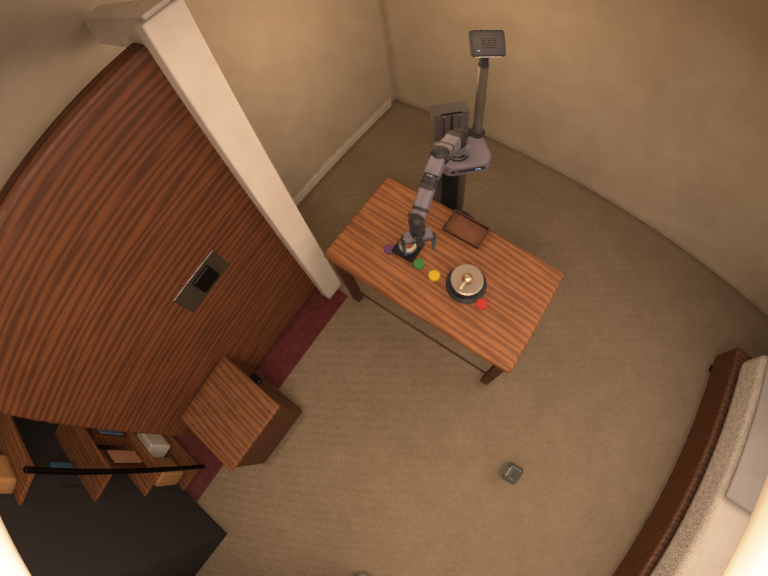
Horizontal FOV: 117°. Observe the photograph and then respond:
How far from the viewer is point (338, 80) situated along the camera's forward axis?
8.589 ft

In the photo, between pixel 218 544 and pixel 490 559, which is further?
pixel 218 544

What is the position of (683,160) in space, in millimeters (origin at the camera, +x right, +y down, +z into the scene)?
(2074, -883, 1921)

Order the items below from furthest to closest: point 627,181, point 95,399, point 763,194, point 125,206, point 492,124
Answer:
point 492,124 > point 627,181 > point 763,194 > point 95,399 > point 125,206

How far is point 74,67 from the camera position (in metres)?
1.04

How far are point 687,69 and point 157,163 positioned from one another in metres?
2.72

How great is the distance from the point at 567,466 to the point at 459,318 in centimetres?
136.6

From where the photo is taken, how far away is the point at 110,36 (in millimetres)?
915

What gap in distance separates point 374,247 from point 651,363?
85.51 inches

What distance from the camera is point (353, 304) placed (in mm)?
2692

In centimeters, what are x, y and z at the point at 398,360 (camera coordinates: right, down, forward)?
(9.8, 48.9, 250.6)

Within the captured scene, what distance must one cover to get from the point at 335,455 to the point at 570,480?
1.59 m

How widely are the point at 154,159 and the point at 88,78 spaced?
2.302 ft

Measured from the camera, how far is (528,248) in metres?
2.69

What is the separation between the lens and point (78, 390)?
1.24 meters

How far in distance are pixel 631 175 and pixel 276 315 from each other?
2842 mm

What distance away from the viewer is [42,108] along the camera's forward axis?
1016 millimetres

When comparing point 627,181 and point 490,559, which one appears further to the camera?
point 627,181

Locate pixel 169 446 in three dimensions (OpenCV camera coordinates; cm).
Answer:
(-161.3, 119.2, 233.9)

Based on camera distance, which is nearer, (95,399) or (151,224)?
(151,224)

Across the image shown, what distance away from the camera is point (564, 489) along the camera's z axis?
203.9 centimetres

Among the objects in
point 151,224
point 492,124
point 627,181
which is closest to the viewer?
point 151,224

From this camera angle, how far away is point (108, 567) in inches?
41.99
